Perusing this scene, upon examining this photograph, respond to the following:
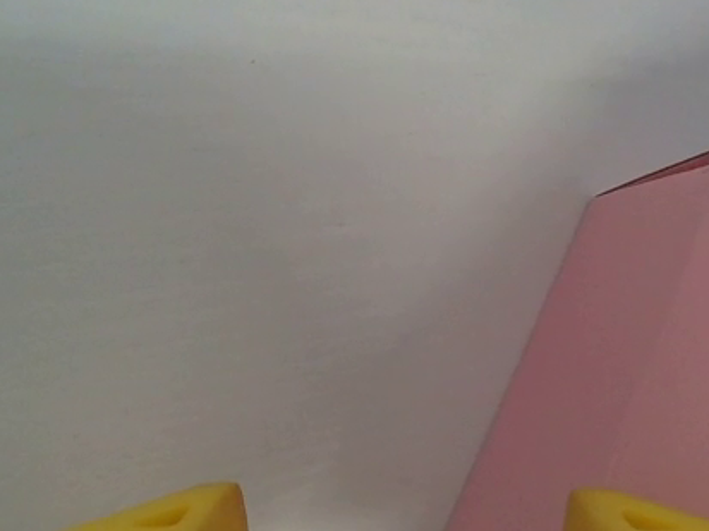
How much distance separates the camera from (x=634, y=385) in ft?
0.343

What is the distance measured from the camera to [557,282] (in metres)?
0.144

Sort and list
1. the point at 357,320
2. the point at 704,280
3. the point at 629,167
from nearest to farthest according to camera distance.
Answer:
1. the point at 704,280
2. the point at 357,320
3. the point at 629,167

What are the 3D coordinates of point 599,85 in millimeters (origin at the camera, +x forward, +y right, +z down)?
(153, 57, -42)

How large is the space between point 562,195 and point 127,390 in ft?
0.320

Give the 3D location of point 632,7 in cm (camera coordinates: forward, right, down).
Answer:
(15.7, 6.7, -6.2)

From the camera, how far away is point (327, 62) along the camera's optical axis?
5.04 inches

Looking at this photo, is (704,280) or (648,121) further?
(648,121)

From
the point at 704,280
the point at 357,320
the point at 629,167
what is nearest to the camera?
the point at 704,280

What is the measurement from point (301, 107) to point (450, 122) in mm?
32

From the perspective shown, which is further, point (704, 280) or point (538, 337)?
point (538, 337)

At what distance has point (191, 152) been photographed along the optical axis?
118 mm

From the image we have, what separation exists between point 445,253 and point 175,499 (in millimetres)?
72

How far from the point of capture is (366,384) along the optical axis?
129mm

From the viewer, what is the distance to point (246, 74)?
0.401 ft

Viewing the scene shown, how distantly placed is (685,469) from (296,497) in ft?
0.219

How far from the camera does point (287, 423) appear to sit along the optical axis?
123 mm

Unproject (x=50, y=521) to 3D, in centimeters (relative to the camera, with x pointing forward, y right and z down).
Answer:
(10.8, -4.7, 4.0)

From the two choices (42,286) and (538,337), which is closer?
(42,286)

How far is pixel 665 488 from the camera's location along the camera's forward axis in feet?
0.308

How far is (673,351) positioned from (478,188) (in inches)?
2.11

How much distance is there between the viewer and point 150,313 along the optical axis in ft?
0.378

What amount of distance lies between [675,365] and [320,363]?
61 millimetres
